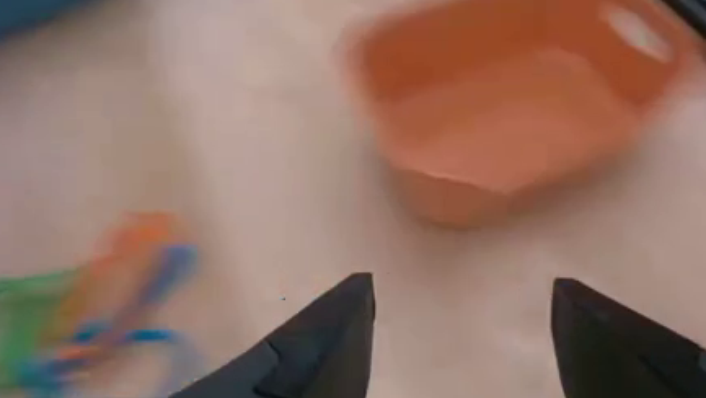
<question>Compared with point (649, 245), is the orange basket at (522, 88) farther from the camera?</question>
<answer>yep</answer>
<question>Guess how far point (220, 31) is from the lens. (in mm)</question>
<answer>About 353mm from the camera.</answer>
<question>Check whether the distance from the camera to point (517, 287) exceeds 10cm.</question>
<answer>yep</answer>
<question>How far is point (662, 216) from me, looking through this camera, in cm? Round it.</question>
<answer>I'd estimate 24cm.</answer>
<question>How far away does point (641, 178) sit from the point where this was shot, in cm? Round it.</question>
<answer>About 26cm.</answer>
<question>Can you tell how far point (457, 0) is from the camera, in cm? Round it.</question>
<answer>Its depth is about 26cm.</answer>
